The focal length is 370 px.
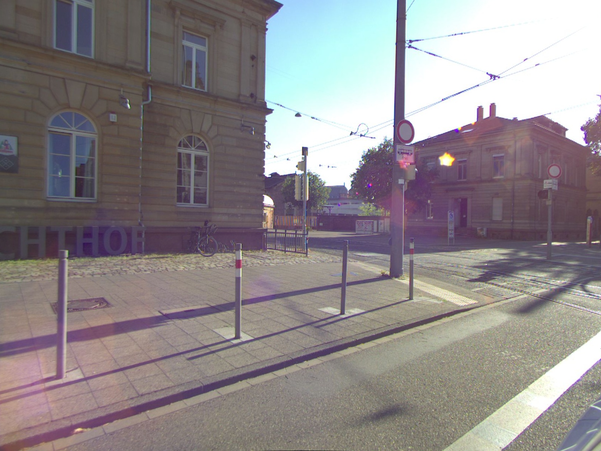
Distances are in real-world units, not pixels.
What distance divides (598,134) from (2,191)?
50115 mm

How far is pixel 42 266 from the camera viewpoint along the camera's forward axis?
31.1 feet

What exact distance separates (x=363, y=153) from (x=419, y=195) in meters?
6.95

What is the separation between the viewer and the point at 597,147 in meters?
41.7

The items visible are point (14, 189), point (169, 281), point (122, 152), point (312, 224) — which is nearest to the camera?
point (169, 281)

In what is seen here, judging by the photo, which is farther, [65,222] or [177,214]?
[177,214]

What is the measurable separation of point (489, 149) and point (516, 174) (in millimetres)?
3500

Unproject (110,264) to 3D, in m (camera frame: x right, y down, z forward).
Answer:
(-5.17, 1.01, 10.24)

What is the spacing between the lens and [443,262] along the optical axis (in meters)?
13.1

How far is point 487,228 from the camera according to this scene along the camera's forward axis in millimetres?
35013

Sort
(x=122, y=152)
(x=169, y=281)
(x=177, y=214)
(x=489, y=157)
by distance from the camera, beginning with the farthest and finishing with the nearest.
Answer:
1. (x=489, y=157)
2. (x=177, y=214)
3. (x=122, y=152)
4. (x=169, y=281)

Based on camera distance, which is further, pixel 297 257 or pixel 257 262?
pixel 297 257

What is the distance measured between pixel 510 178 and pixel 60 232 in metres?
34.9

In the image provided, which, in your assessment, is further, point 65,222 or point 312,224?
point 312,224

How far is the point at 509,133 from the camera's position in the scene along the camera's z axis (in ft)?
111

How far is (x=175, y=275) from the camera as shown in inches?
335

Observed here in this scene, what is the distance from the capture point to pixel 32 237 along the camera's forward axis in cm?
1085

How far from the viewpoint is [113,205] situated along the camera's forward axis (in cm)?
1215

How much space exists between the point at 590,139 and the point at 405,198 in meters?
24.6

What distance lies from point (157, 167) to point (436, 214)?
32.8 meters

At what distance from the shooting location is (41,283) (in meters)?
7.25

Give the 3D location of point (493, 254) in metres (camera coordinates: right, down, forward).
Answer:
(8.57, 1.25, 16.53)

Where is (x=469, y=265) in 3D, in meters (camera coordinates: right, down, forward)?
(5.56, 1.28, 12.24)
